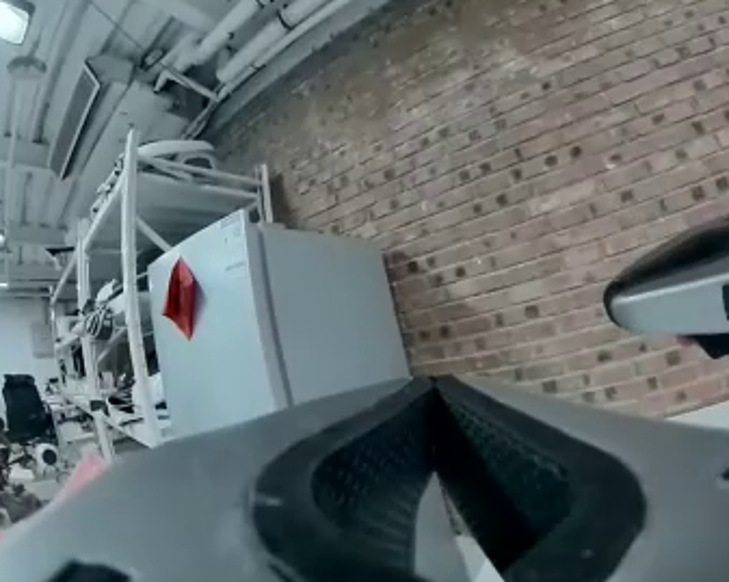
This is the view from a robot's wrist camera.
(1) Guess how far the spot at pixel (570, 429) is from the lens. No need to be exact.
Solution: 7 cm
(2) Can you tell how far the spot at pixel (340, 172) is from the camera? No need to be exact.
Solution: 127 cm
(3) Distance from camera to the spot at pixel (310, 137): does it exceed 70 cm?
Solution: Yes
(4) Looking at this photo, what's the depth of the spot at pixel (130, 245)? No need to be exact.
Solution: 95 cm
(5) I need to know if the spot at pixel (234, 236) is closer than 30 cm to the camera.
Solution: No
